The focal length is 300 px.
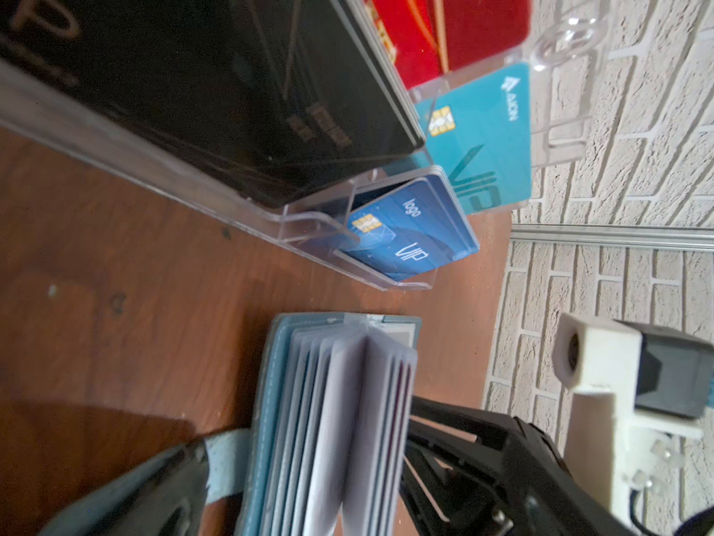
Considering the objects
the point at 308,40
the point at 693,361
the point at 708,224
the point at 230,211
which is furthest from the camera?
the point at 708,224

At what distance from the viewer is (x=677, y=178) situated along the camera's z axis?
1.771 ft

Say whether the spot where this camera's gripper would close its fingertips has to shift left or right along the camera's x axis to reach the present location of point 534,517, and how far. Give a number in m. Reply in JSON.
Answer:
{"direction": "right", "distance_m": 0.049}

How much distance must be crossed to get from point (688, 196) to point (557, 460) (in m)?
0.686

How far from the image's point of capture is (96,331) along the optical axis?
7.0cm

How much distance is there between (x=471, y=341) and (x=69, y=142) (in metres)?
0.509

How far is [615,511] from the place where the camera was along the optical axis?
0.120 metres

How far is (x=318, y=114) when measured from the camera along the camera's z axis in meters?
0.068

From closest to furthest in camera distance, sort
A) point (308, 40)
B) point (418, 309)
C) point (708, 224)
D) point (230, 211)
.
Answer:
point (308, 40) → point (230, 211) → point (418, 309) → point (708, 224)

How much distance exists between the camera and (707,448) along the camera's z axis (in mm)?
522

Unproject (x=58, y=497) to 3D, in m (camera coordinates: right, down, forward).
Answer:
(-0.068, 0.049, 0.066)

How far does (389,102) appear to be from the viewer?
0.221 ft

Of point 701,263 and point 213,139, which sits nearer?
point 213,139

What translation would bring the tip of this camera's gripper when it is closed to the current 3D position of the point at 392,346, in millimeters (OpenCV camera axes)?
(14, -27, 17)

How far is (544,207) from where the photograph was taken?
2.350 ft

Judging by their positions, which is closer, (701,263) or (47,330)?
(47,330)

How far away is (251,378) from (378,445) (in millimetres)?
50

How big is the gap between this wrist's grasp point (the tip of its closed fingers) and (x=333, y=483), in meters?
0.020

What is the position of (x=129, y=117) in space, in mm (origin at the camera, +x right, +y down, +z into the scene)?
(-49, -30, 65)

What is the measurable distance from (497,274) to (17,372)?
704 millimetres

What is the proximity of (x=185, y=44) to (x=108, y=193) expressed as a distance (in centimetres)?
3.8

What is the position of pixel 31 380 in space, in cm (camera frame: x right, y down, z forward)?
(-6.8, 2.2, 6.2)

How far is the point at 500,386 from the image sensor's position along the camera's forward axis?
2.306 feet

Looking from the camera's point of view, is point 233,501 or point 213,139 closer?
point 213,139

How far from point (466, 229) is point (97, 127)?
12.7 centimetres

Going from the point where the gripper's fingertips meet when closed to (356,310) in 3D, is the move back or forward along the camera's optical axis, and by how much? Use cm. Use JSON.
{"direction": "forward", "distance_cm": 7.6}

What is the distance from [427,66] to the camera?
0.080m
